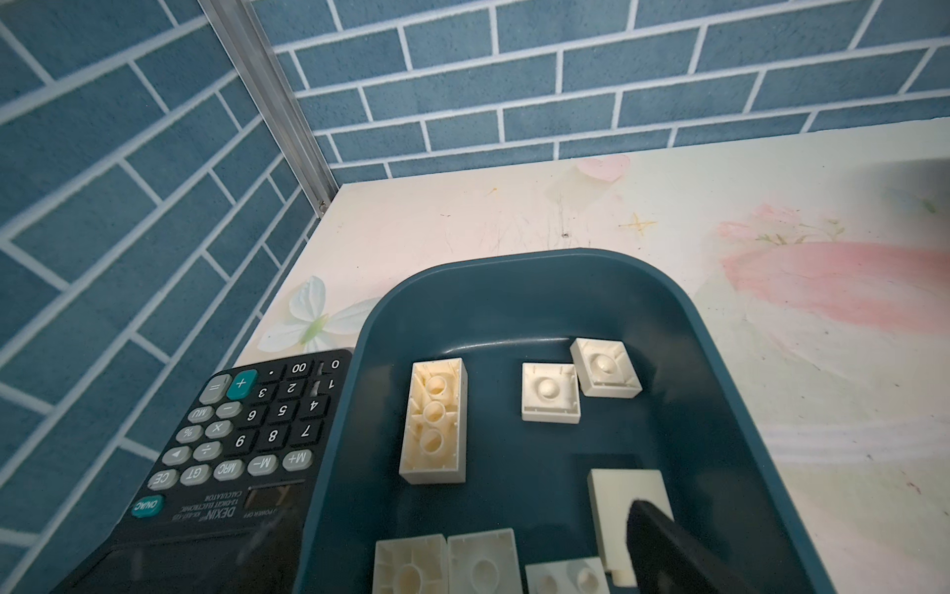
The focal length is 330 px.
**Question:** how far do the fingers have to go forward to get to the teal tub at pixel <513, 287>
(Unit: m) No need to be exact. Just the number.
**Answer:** 0.13

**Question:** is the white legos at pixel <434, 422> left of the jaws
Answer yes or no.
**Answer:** yes

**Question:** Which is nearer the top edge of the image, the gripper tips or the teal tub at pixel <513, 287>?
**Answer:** the teal tub at pixel <513, 287>

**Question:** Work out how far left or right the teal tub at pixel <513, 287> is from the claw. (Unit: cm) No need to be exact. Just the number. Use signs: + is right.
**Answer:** +3

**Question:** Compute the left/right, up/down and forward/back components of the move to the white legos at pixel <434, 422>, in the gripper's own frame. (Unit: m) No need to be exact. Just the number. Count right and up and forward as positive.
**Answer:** [-0.02, -0.04, +0.08]

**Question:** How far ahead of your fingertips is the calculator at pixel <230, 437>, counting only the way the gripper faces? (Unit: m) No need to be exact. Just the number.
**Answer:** 0.09

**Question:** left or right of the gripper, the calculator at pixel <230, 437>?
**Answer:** left

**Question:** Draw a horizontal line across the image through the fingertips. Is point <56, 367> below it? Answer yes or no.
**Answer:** no

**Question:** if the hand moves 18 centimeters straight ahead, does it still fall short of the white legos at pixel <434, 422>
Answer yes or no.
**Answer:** no

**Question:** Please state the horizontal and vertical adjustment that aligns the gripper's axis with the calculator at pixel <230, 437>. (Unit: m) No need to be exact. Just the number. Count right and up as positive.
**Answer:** [-0.15, -0.07]

